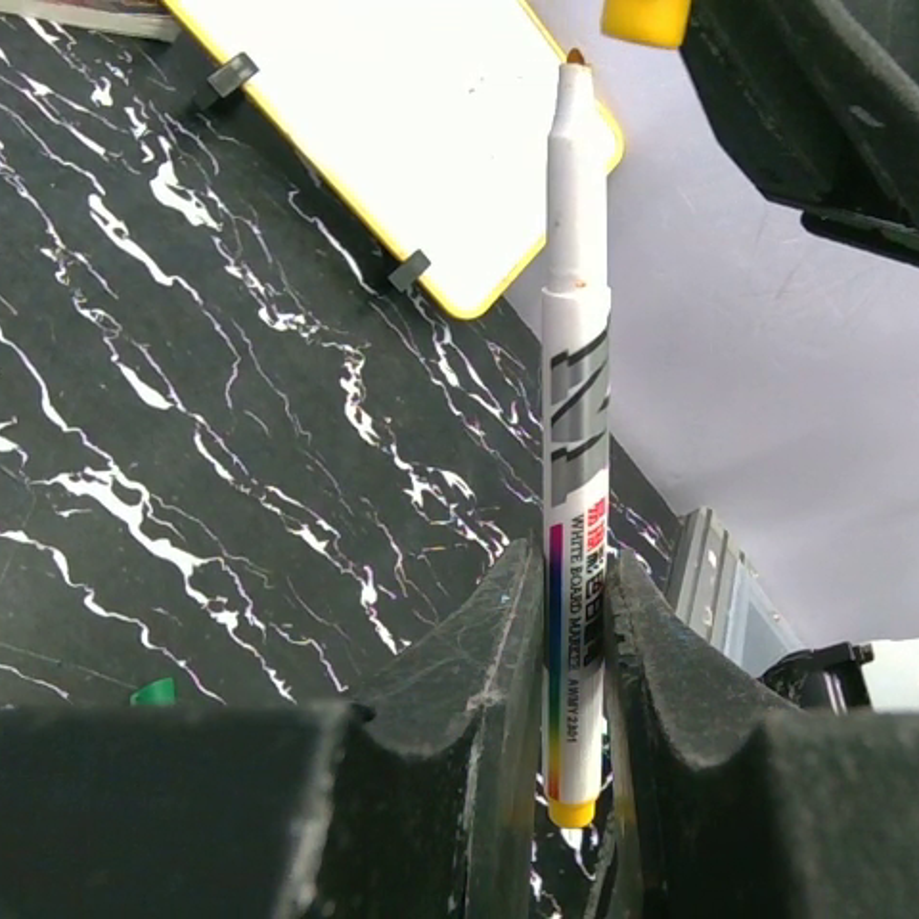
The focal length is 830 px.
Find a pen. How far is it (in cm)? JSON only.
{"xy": [573, 291], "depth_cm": 11.4}
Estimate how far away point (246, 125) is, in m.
0.51
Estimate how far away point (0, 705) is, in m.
0.27
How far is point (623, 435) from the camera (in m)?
0.76
